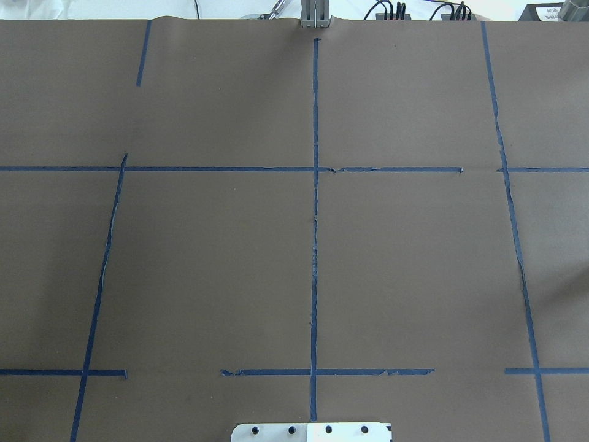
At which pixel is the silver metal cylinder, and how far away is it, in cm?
(570, 10), 107.6 cm
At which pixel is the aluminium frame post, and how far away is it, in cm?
(313, 13), 98.9 cm
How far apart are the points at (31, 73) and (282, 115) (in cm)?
58.7
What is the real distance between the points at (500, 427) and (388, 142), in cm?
58.4
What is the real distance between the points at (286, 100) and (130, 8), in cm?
61.6
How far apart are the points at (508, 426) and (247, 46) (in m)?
0.962
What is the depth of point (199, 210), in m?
0.866
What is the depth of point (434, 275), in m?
0.821
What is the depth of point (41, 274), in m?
0.816
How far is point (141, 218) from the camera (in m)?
0.857
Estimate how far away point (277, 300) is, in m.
0.803
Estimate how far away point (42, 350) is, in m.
0.764
